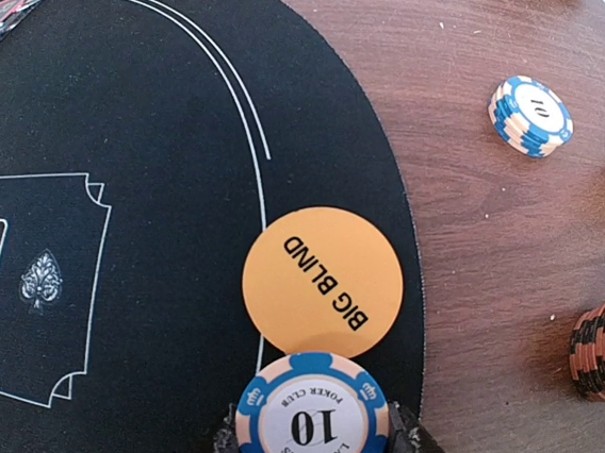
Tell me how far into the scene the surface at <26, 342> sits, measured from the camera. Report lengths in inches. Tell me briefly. The z-distance from the camera to the surface at <26, 342> is 3.8 inches.
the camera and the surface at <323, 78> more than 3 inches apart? Yes.
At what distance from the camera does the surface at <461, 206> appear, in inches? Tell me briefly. The distance from the camera to the surface at <461, 206> is 5.0 inches.
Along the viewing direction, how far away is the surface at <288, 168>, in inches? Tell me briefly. The surface at <288, 168> is at a depth of 5.0 inches.
